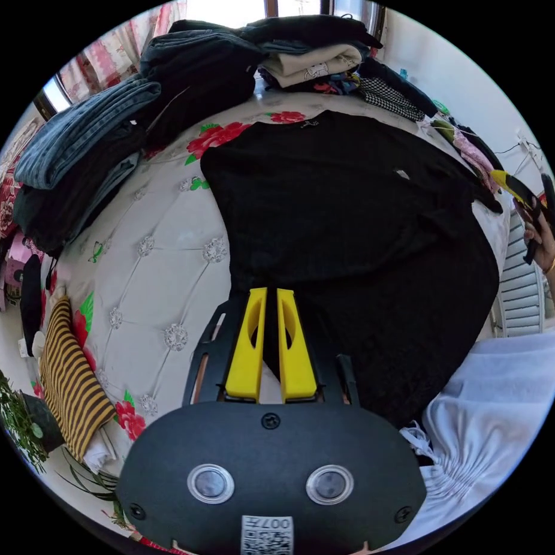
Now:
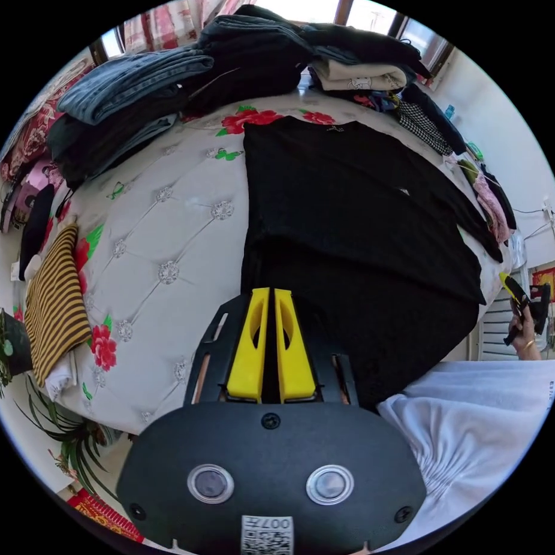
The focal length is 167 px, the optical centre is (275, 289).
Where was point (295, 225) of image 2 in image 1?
[305, 247]
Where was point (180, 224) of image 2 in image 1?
[172, 278]
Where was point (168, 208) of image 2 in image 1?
[154, 261]
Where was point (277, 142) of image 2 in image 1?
[254, 154]
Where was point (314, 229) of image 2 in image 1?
[328, 246]
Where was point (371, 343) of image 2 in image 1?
[414, 352]
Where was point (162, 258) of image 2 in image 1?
[164, 322]
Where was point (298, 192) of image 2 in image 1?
[295, 206]
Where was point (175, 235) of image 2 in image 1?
[170, 292]
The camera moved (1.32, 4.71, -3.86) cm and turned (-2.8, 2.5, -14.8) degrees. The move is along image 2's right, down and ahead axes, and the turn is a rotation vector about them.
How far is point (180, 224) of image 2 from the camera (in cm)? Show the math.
In image 1: (172, 278)
Lens distortion: too large to triangulate
Depth by eye ≈ 26.4 cm
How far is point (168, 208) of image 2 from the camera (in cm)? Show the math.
In image 1: (154, 261)
Lens distortion: too large to triangulate
Depth by eye ≈ 26.7 cm
